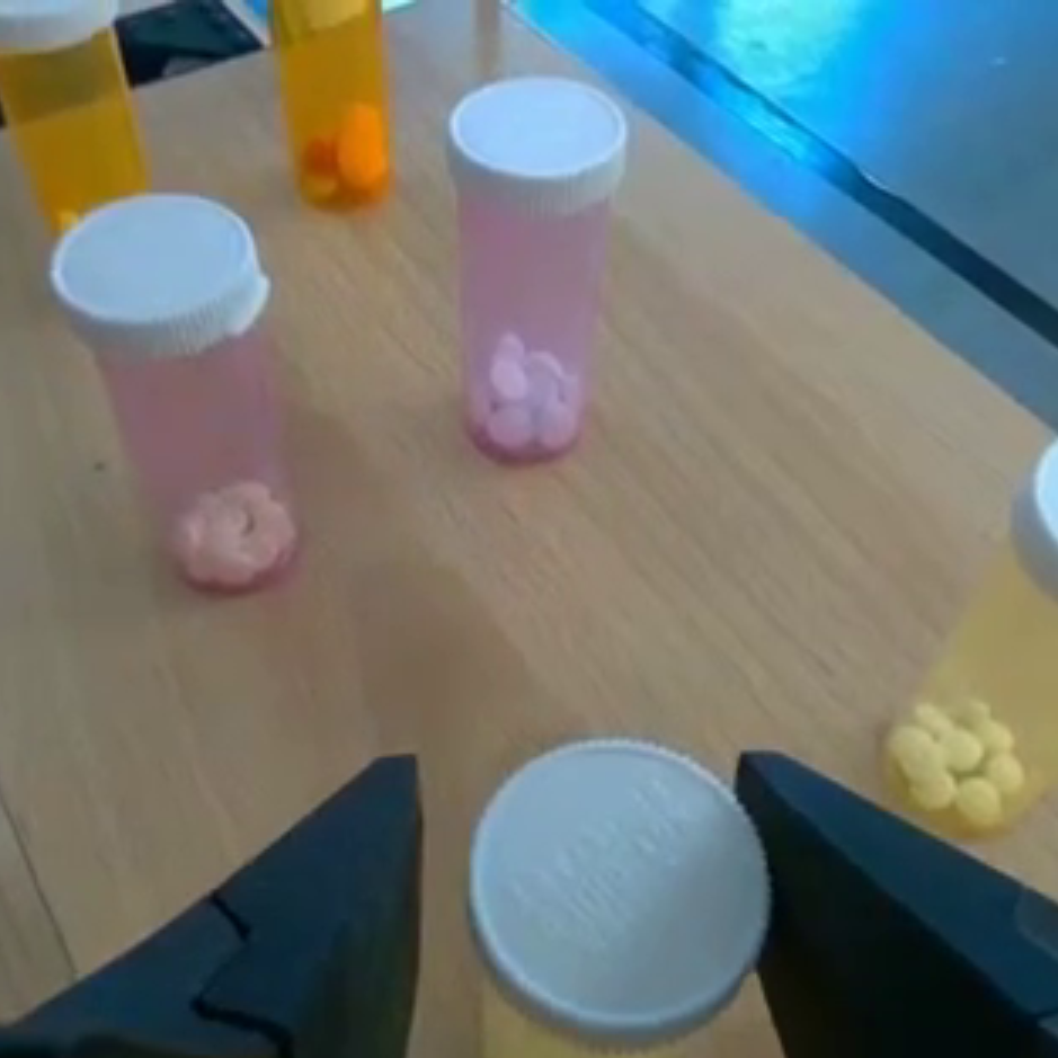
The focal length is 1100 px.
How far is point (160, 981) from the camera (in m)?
0.063
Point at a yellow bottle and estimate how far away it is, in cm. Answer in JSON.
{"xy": [613, 931], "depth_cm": 8.8}
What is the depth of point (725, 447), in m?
0.210
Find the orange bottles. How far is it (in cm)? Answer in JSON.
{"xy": [79, 109], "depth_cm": 19.9}
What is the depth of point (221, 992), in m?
0.062
